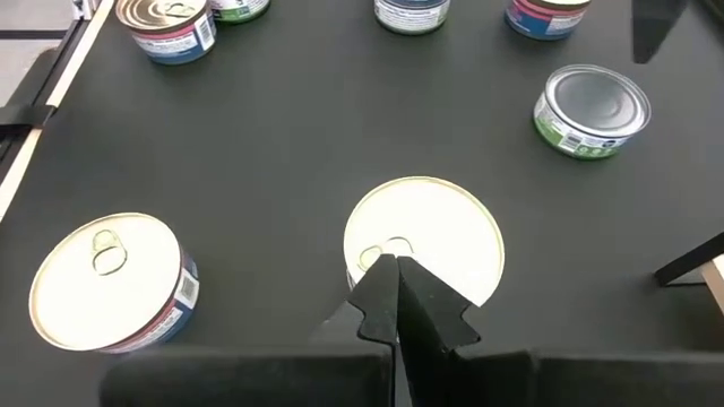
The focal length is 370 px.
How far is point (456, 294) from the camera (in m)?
0.08
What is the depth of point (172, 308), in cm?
22.2
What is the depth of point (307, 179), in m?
0.31
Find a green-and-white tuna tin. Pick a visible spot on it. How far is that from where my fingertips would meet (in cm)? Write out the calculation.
Where the fingertips would meet: pixel (398, 267), depth ≈ 10.9 cm
Green-and-white tuna tin: pixel (592, 112), depth ≈ 30.3 cm
Ahead = object depth - fingertip depth = 30.3 - 10.9 = 19.4 cm
Right of the fingertips ≈ 18.1 cm
Down from the fingertips ≈ -9.6 cm
Straight-line distance = √(ahead² + right² + down²) = √(19.4² + 18.1² + (-9.6)²) = 28.2 cm
